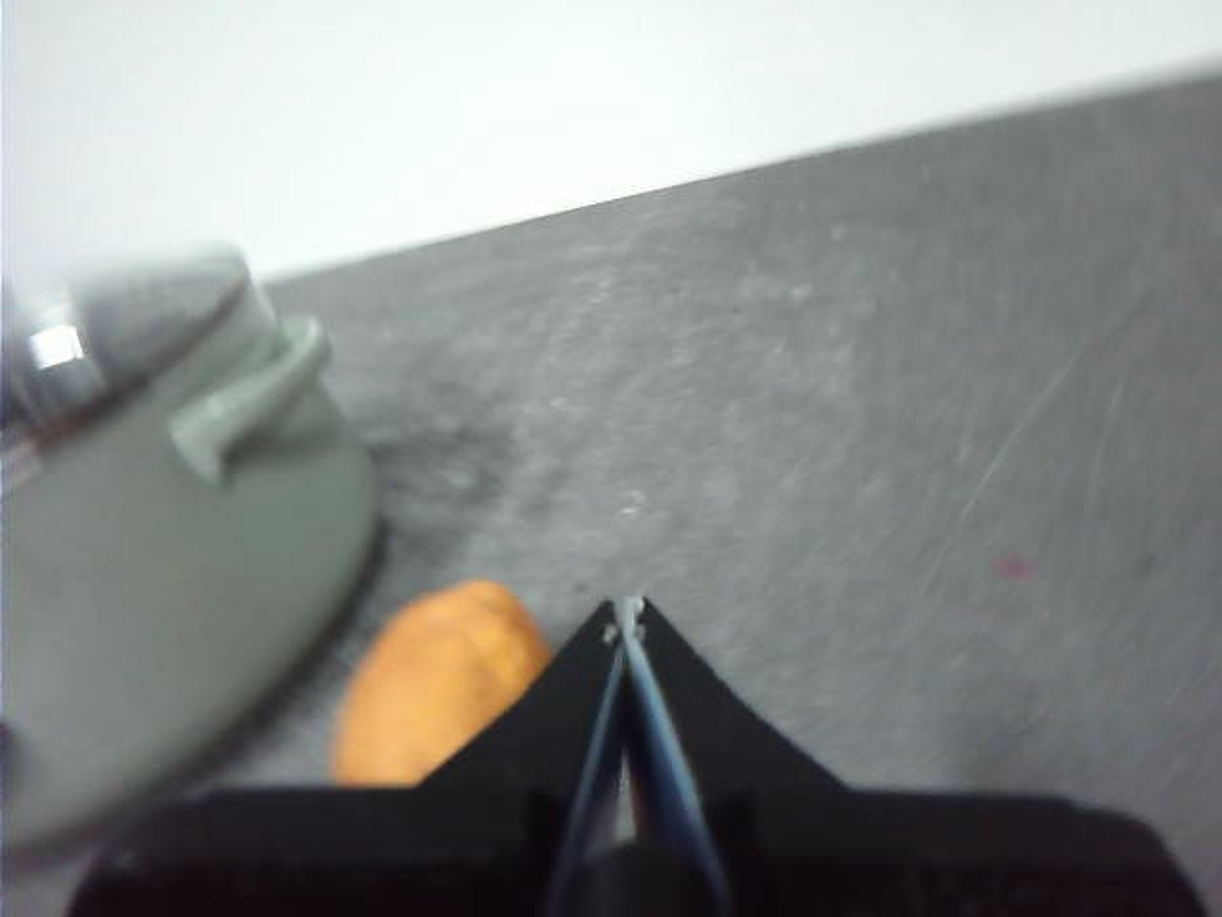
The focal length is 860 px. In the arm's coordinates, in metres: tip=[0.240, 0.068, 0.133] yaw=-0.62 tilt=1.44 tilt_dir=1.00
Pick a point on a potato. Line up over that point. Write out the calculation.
Potato: at (436, 677)
Where the gripper would land: below the image
Gap right in the image ≈ -0.081 m
Gap up in the image ≈ 0.084 m
Image right, in the arm's axes = (cos(yaw), sin(yaw)) = (cos(-0.62), sin(-0.62)) = (0.814, -0.581)
Image up, in the arm's axes = (-sin(yaw), cos(yaw)) = (0.581, 0.814)
Move = gap right * image right + gap up * image up = -0.081 * (0.814, -0.581) + 0.084 * (0.581, 0.814) = (-0.017, 0.115) m
Target = tip + move = (0.240, 0.068) + (-0.017, 0.115) = (0.223, 0.183) m
Distance to move = sqrt((-0.017)^2 + 0.115^2) = 0.116 m
Lined up before the move (within 0.02 m)? 0.116 >= 0.02, so no
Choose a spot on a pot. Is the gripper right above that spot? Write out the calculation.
Pot: at (163, 537)
Where the gripper would land: below the image
Gap right in the image ≈ -0.173 m
Gap up in the image ≈ 0.137 m
Image right, in the arm's axes = (cos(yaw), sin(yaw)) = (cos(-0.62), sin(-0.62)) = (0.814, -0.581)
Image up, in the arm's axes = (-sin(yaw), cos(yaw)) = (0.581, 0.814)
Move = gap right * image right + gap up * image up = -0.173 * (0.814, -0.581) + 0.137 * (0.581, 0.814) = (-0.061, 0.212) m
Target = tip + move = (0.240, 0.068) + (-0.061, 0.212) = (0.179, 0.280) m
Distance to move = sqrt((-0.061)^2 + 0.212^2) = 0.221 m
Lined up (within 0.02 m)? 0.221 >= 0.02, so no
